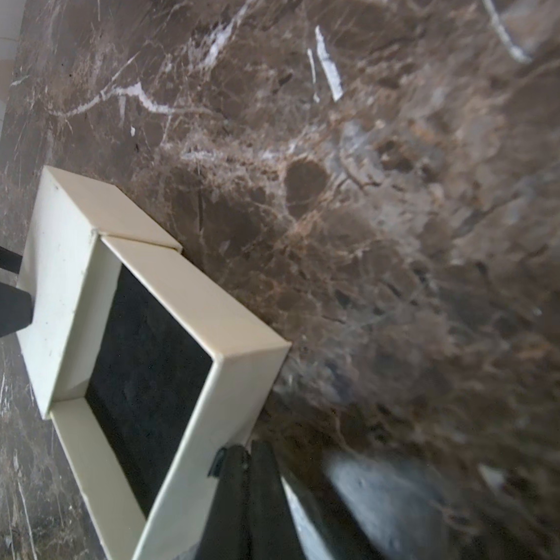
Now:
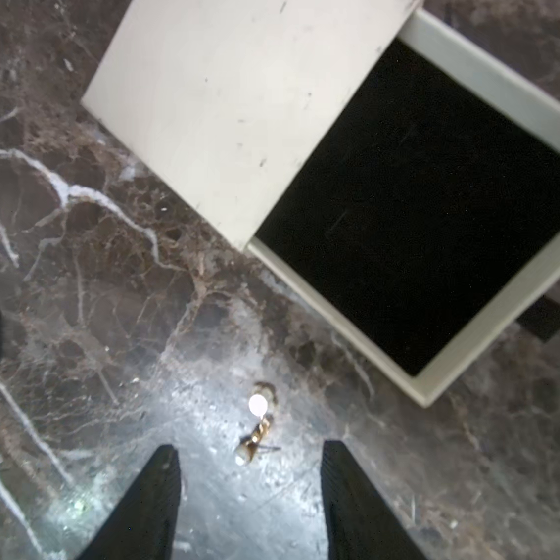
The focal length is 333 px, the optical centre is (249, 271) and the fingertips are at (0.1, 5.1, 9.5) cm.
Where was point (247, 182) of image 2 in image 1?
[45, 366]
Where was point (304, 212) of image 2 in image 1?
[101, 379]
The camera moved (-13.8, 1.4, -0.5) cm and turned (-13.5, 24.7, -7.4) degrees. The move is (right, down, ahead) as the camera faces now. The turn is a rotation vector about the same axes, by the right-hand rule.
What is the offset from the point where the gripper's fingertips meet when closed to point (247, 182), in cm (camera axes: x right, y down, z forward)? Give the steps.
Match in image 1: (45, 366)
Lens distortion: small
Without the rotation = (45, 366) rotated by (13.5, -24.7, 7.4) degrees = (-243, 260)
Parallax in x = -243 − 247 = -490 px
Pixels from centre = -243 − 249 = -492 px
Depth = (focal length × move right − pixels from centre × move ahead) ÷ parallax = (333 × (-13.8) − (-492) × (-0.5)) ÷ (-490) = (-4595.4 − 246) ÷ (-490) = -4841.4 ÷ (-490) = 9.9 cm
Right of the camera ≈ -0.1 cm
Down from the camera ≈ -2.5 cm
From the fingertips = (right, down, depth) − fingertips = (-0.1, -2.5, 9.9) − (0.1, 5.1, 9.5) = (-0.2, -7.6, 0.4) cm
Between the fingers? no
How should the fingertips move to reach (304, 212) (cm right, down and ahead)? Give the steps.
Match in image 1: (101, 379)
Lens distortion: small
Without the rotation = (101, 379) rotated by (13.5, -24.7, 7.4) degrees = (-127, 283)
Parallax in x = -127 − 304 = -431 px
Pixels from centre = -127 − 249 = -376 px
Depth = (focal length × move right − pixels from centre × move ahead) ÷ parallax = (333 × (-13.8) − (-376) × (-0.5)) ÷ (-431) = (-4595.4 − 188) ÷ (-431) = -4783.4 ÷ (-431) = 11.1 cm
Right of the camera ≈ 1.8 cm
Down from the camera ≈ -1.8 cm
From the fingertips = (right, down, depth) − fingertips = (1.8, -1.8, 11.1) − (0.1, 5.1, 9.5) = (1.7, -6.9, 1.6) cm
Between the fingers? no
